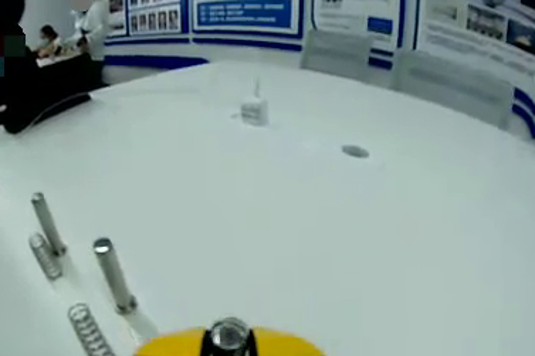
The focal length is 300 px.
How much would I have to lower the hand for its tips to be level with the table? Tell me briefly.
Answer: The tips are 4.7 cm up.
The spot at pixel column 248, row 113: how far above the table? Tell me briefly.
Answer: Its height is 2.2 cm.
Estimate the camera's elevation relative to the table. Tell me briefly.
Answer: The camera is at 16.6 cm.
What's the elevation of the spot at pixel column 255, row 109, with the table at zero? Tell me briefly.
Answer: It's 3.0 cm up.
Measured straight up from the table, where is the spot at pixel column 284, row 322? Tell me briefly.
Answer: It's 0.0 cm up.
